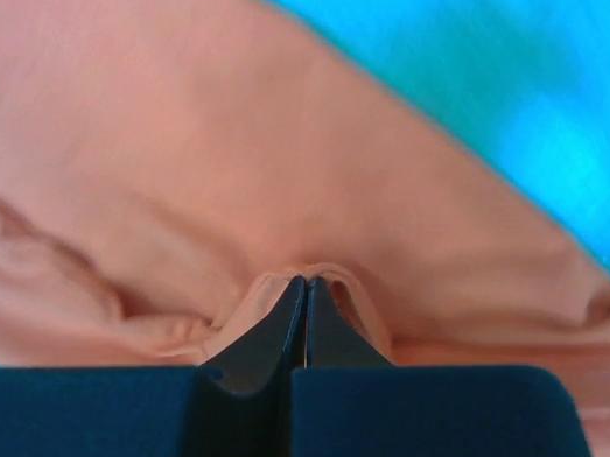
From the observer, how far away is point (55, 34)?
0.534ft

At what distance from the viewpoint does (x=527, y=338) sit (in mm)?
157

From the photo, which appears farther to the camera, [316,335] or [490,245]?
[490,245]

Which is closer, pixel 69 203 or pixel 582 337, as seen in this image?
pixel 582 337

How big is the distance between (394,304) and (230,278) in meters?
0.066

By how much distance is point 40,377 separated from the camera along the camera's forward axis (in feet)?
0.113

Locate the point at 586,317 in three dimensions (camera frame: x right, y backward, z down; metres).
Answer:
(0.096, -0.150, 0.030)

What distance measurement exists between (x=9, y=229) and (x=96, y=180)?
57 millimetres

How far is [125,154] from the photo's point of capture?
17.5cm

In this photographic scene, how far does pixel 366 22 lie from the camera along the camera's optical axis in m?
0.135

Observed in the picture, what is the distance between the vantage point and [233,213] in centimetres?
17.4

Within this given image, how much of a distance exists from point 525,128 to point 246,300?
0.116 m

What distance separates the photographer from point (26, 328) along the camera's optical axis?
0.229m

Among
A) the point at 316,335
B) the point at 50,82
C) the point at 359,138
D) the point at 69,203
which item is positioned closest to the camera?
the point at 316,335

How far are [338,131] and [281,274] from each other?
0.057 metres

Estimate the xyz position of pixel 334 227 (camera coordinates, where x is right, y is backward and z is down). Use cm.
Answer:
(1.1, -16.5, 0.0)

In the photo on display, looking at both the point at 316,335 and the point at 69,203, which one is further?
the point at 69,203

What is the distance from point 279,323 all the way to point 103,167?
0.116 meters

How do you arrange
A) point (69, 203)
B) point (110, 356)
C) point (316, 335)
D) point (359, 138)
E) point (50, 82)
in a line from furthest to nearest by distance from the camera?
point (110, 356), point (69, 203), point (50, 82), point (359, 138), point (316, 335)

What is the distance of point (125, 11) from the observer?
152mm

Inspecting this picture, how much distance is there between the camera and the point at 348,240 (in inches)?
6.52

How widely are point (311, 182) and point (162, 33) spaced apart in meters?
0.070

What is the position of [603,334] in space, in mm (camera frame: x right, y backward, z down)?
(101, -149, 36)
